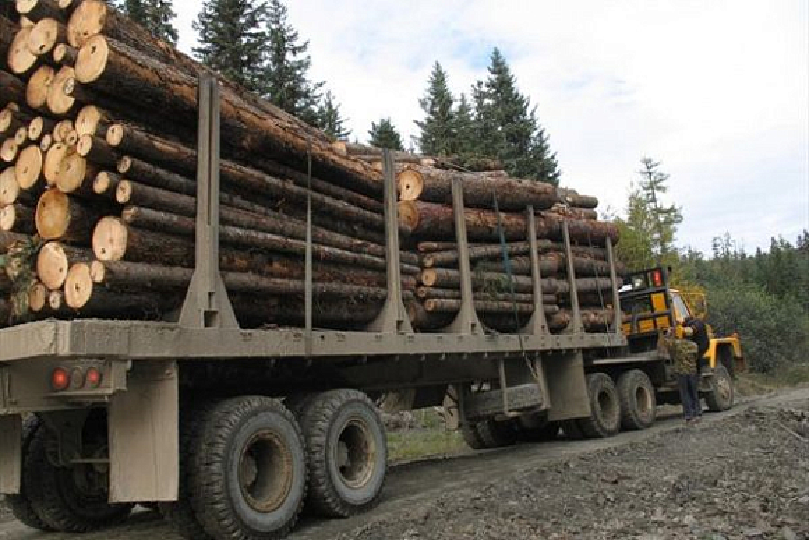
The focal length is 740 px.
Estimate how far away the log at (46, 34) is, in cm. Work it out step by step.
Endpoints: (45, 18), (45, 54)
Actual span ≈ 26.1 cm
Span in the image = 54 − 18 = 36 px
Distance from the camera = focal length × actual span ÷ span in the image = 740 × 26.1 ÷ 36 = 536.5 cm
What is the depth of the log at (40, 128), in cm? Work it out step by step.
Endpoints: (28, 138), (55, 121)
Actual span ≈ 23.3 cm
Span in the image = √((55 − 28)² + (138 − 121)²) = 32 px
Distance from the camera = focal length × actual span ÷ span in the image = 740 × 23.3 ÷ 32 = 538.8 cm
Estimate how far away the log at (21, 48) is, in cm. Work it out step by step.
Endpoints: (18, 29), (24, 73)
Actual span ≈ 33.0 cm
Span in the image = √((24 − 18)² + (73 − 29)²) = 44 px
Distance from the camera = focal length × actual span ÷ span in the image = 740 × 33.0 ÷ 44 = 555.0 cm
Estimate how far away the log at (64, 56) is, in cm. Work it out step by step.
Endpoints: (52, 51), (75, 58)
Actual span ≈ 16.7 cm
Span in the image = √((75 − 52)² + (58 − 51)²) = 24 px
Distance from the camera = focal length × actual span ÷ span in the image = 740 × 16.7 ÷ 24 = 514.9 cm
